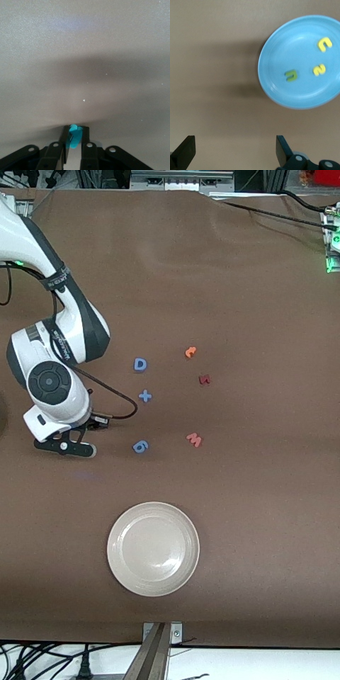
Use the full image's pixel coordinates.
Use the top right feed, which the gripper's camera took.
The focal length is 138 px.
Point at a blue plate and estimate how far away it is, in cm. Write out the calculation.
Position in the image: (297, 42)
Edges: (307, 15), (307, 108)
Size in the image = 108 - 15 = 93 px
Real size ≈ 19.7 cm
Depth = focal length * real size / size in the image = 138 * 19.7 / 93 = 29.2 cm
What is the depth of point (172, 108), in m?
0.37
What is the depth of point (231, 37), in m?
0.29
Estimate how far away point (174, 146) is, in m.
0.43
